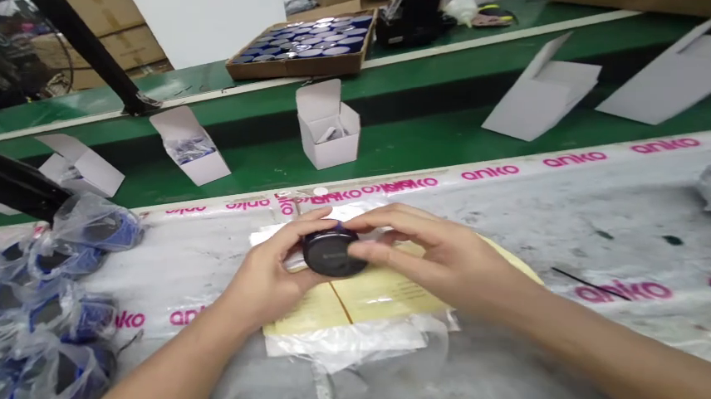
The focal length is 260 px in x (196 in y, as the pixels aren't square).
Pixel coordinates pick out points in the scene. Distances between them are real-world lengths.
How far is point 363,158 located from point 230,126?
0.25 meters

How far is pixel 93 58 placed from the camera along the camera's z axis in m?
0.34

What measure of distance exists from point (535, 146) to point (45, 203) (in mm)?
669

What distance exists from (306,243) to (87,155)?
0.38 m

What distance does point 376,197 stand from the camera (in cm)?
37.0

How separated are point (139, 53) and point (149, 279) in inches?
78.70

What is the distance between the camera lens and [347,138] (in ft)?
1.26

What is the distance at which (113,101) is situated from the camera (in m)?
0.55

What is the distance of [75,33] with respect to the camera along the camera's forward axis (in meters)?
0.29

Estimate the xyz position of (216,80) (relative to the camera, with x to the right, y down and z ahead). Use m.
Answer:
(-0.357, -0.440, 0.597)

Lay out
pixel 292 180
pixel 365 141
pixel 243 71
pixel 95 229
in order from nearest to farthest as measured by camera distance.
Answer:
pixel 95 229 → pixel 292 180 → pixel 365 141 → pixel 243 71

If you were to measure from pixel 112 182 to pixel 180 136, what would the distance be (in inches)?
7.13

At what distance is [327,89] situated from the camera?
0.33 metres

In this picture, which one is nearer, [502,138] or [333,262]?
[333,262]

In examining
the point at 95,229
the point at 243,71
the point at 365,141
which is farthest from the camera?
the point at 243,71

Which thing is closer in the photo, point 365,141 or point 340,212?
point 340,212

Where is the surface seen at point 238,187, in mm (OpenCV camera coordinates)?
(-174, -21, 381)

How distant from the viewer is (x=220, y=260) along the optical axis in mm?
294

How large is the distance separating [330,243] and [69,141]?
43.0cm

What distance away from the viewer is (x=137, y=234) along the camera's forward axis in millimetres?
281

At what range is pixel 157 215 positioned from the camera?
317 mm

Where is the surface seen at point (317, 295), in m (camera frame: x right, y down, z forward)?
(-0.040, 0.126, 0.286)

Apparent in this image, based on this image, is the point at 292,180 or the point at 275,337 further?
the point at 292,180
